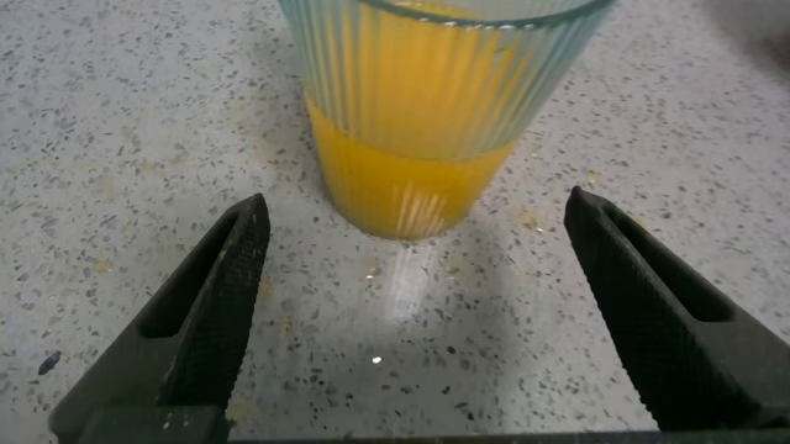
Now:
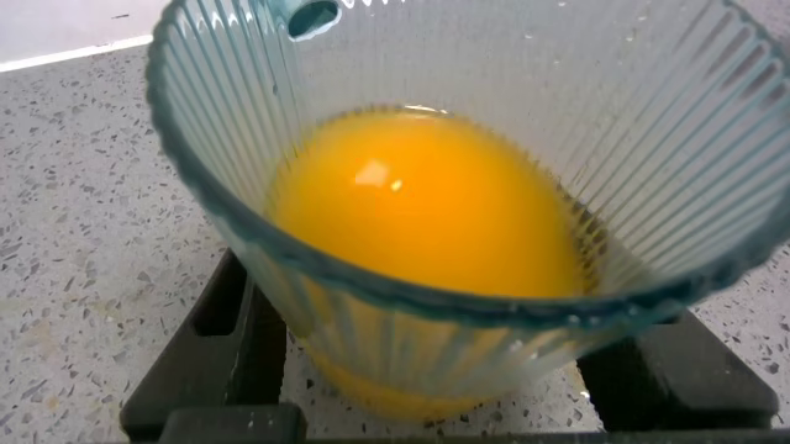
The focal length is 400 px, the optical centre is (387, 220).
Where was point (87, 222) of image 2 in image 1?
[128, 105]
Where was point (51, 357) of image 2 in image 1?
[116, 199]
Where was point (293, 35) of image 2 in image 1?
out of view
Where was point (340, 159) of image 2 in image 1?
hidden
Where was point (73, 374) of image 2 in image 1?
[135, 211]
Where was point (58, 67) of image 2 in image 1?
out of view
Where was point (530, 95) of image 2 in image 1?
out of view
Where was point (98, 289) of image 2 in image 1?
[144, 154]
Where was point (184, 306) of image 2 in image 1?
[215, 166]
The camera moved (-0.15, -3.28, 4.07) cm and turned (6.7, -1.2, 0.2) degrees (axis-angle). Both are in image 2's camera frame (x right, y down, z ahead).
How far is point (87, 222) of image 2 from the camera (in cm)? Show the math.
In image 1: (128, 105)
Lens distortion: small
Without the rotation = (128, 105) rotated by (-6.7, 1.2, -0.2) degrees = (146, 156)
Disparity in y = 156 - 222 = -66 px
Pixels from centre = 156 - 220 = -64 px
Depth = (focal length * move down - pixels from centre * move ahead) / disparity = (400 * (-3.28) - (-64) * 4.07) / (-66) = (-1312 - (-260.48)) / (-66) = -1051.52 / (-66) = 15.9 cm
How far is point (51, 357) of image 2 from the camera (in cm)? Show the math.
In image 1: (116, 199)
Lens distortion: small
Without the rotation = (116, 199) rotated by (-6.7, 1.2, -0.2) degrees = (128, 247)
Disparity in y = 247 - 357 = -110 px
Pixels from centre = 247 - 220 = 27 px
Depth = (focal length * move down - pixels from centre * move ahead) / disparity = (400 * (-3.28) - 27 * 4.07) / (-110) = (-1312 - 109.89) / (-110) = -1421.89 / (-110) = 12.9 cm
